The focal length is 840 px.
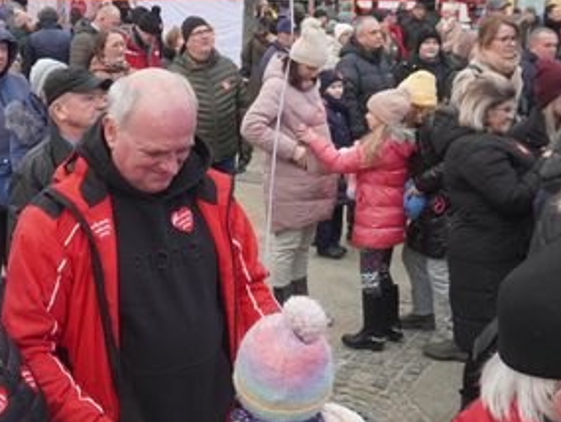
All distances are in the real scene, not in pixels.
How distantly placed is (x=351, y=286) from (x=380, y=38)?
7.12ft

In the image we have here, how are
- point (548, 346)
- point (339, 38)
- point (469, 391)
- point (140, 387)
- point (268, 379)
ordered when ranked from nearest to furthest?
point (548, 346)
point (268, 379)
point (140, 387)
point (469, 391)
point (339, 38)

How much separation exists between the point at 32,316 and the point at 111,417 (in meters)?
0.37

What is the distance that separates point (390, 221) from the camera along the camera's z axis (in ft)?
16.2

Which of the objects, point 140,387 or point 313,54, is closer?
point 140,387

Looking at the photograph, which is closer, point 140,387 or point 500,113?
point 140,387

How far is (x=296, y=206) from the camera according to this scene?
4994 millimetres

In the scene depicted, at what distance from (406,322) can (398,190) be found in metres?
1.00

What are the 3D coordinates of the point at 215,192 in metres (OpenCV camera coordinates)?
(-0.20, -0.06, 2.53)

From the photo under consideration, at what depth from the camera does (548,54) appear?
6871mm

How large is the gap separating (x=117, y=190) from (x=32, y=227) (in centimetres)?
26

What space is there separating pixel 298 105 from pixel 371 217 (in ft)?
2.63

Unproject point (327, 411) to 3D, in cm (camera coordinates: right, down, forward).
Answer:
(10, 44, 188)

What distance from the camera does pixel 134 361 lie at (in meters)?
2.41

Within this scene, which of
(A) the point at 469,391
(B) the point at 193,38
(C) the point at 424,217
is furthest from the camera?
(B) the point at 193,38

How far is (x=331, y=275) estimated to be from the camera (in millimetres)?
6481

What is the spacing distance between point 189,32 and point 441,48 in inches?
130

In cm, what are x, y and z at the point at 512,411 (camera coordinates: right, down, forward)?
(39, 34, 146)

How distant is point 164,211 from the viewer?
241 cm

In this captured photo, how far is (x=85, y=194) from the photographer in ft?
7.65

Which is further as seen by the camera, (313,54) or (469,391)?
(313,54)

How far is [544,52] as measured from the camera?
6.86 meters

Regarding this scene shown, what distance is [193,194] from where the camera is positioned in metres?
2.49
